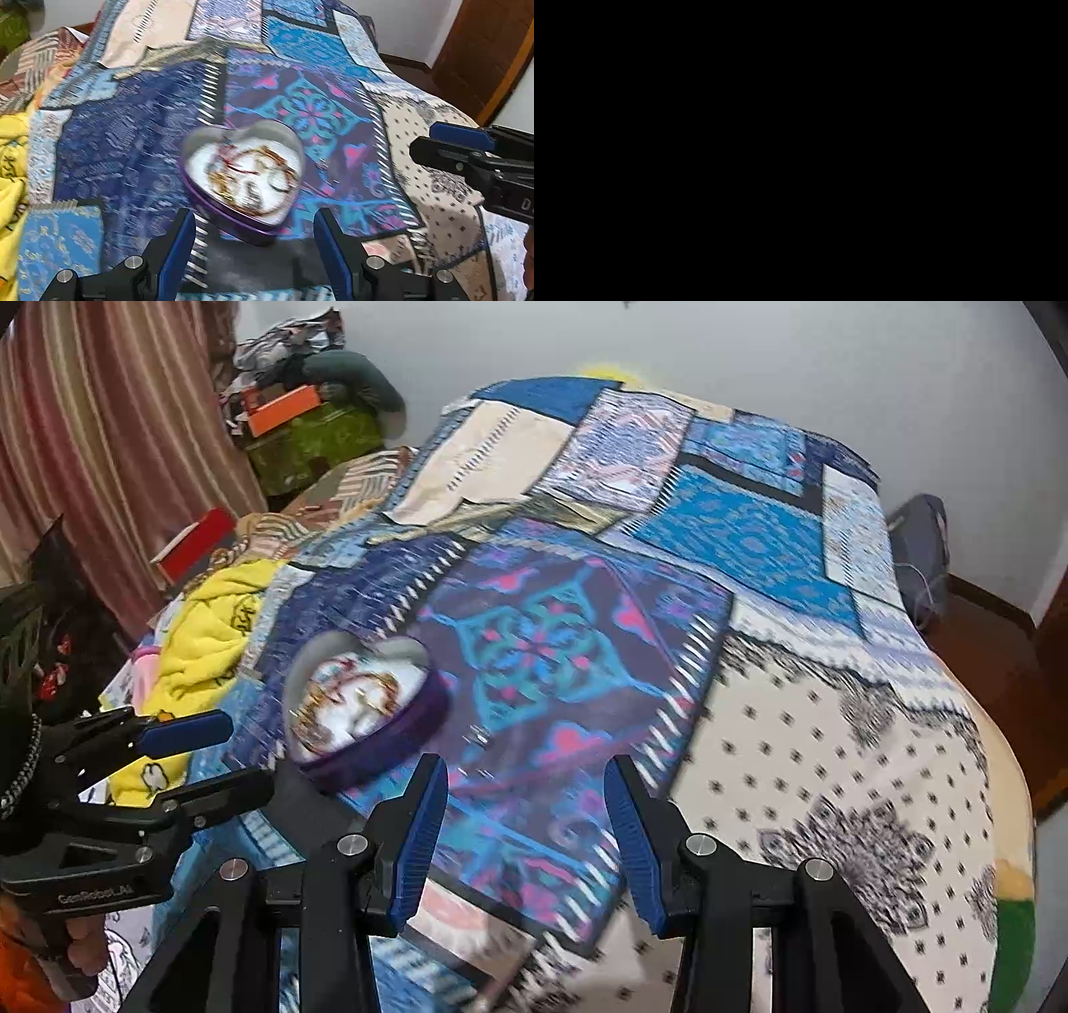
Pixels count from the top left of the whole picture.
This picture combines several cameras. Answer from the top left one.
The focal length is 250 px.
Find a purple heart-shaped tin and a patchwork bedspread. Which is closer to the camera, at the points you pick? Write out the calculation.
Purple heart-shaped tin: pixel (244, 173), depth ≈ 18.6 cm
Patchwork bedspread: pixel (315, 22), depth ≈ 61.4 cm
Compare the depths: 18.6 < 61.4
Answer: purple heart-shaped tin
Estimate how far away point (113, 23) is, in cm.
40.9
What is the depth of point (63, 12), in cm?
98.9
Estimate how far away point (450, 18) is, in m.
1.380
